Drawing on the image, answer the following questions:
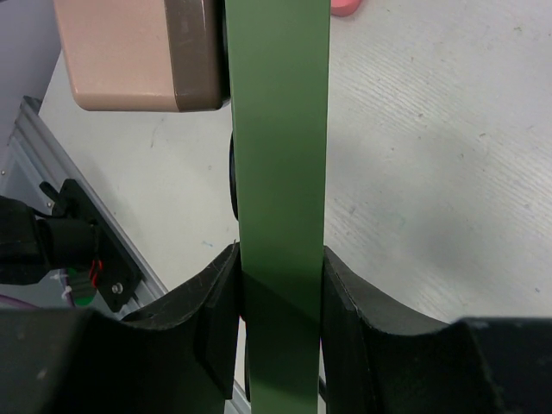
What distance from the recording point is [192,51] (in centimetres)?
9.1

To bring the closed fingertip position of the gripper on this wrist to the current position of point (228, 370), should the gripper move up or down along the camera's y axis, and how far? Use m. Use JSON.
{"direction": "down", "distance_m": 0.032}

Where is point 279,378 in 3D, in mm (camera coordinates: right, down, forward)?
(-1, 65, 133)

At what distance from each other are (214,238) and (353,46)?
222mm

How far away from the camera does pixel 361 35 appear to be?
0.273 m

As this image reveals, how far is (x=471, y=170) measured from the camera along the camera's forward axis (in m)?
0.234

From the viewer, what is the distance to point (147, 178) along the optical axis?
406mm

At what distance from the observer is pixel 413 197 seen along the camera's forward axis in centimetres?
25.3

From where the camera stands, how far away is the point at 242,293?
12.5cm

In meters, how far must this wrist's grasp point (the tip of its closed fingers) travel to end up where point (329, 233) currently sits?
0.144

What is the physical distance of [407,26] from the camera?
25.5 centimetres

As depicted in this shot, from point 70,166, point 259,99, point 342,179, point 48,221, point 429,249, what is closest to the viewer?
point 259,99

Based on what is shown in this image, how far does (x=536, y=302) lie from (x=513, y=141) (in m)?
0.105

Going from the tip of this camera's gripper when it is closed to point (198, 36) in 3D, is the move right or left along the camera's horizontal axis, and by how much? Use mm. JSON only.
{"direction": "left", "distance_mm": 21}

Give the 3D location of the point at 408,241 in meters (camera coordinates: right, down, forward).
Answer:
(0.095, 0.022, 0.256)

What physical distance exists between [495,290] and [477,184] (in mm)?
73

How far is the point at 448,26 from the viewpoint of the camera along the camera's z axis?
24.1 cm

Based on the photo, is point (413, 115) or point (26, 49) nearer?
point (413, 115)

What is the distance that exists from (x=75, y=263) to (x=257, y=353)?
373mm

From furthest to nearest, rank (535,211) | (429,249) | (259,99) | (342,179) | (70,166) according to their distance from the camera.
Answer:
(70,166) → (342,179) → (429,249) → (535,211) → (259,99)

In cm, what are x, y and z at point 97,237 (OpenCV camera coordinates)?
(-23.6, 3.2, 42.7)

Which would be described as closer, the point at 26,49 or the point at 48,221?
the point at 48,221

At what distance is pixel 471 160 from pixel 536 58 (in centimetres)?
7.3

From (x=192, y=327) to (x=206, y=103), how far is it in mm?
62

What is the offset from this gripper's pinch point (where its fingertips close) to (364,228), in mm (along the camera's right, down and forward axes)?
(67, -5, 123)

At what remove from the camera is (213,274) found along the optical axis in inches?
4.19

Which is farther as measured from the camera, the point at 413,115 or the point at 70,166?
the point at 70,166
